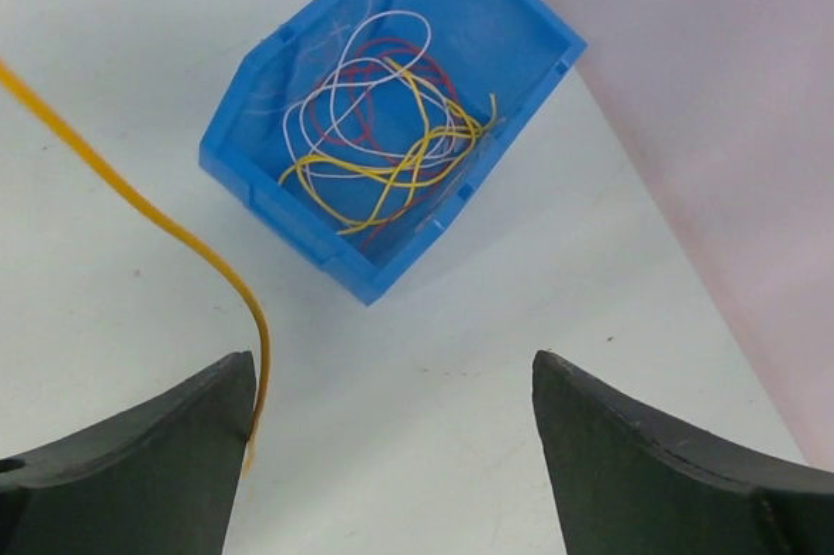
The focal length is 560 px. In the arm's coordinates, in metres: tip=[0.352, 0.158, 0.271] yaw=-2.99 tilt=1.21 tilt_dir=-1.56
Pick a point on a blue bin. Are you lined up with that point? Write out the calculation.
Blue bin: at (501, 44)
Going straight down, the gripper lands at: (261, 428)
Gap right in the image: about 0.154 m
Gap up in the image: about 0.294 m
Image right, in the arm's axes = (cos(yaw), sin(yaw)) = (cos(-2.99), sin(-2.99)) = (-0.989, -0.151)
Image up, in the arm's axes = (-sin(yaw), cos(yaw)) = (0.151, -0.989)
Move = gap right * image right + gap up * image up = 0.154 * (-0.989, -0.151) + 0.294 * (0.151, -0.989) = (-0.108, -0.314) m
Target = tip + move = (0.352, 0.158) + (-0.108, -0.314) = (0.244, -0.156) m
Distance to move = sqrt((-0.108)^2 + (-0.314)^2) = 0.332 m
Lined up (within 0.02 m)? 0.332 >= 0.02, so no
